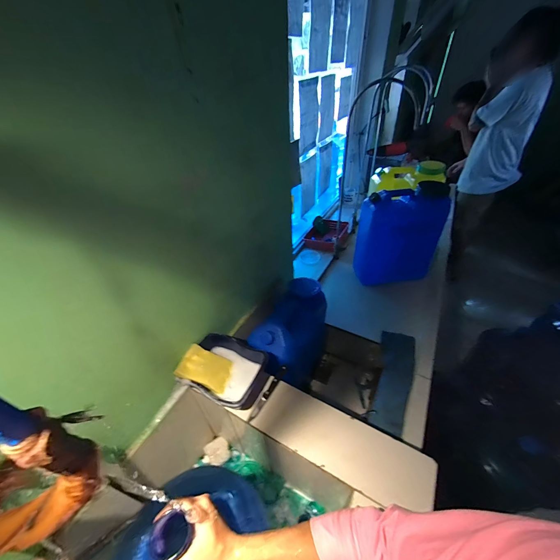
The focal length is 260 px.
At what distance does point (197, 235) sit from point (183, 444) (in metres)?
0.710

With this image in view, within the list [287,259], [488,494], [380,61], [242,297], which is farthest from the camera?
[380,61]

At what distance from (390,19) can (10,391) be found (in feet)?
7.369

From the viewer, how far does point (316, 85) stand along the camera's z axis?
1.209 metres

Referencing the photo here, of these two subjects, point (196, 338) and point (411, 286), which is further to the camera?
point (411, 286)

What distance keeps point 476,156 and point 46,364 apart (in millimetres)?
2344

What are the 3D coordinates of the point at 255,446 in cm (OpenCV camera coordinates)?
(-8.3, 57.7, 90.6)

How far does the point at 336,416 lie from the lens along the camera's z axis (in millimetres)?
641

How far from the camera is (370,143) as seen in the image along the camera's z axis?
1.686 m

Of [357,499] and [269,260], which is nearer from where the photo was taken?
[357,499]

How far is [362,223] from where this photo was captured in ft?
3.837

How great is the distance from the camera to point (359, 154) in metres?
1.788

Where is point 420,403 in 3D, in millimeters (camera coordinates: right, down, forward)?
(433, 381, 806)

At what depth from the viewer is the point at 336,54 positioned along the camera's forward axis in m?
1.338

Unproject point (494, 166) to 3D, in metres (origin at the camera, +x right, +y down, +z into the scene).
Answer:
(1.409, -0.742, 1.709)

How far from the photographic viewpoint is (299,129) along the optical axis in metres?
1.148

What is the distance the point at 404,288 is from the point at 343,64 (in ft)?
4.017

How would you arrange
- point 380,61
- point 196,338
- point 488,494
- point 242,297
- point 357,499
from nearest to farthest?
point 357,499
point 196,338
point 242,297
point 488,494
point 380,61

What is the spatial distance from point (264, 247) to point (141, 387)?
570 mm

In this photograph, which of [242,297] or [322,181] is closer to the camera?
[242,297]

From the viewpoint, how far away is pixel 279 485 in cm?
83.1

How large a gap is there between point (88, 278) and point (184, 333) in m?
0.294

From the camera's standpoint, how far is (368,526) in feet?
1.101
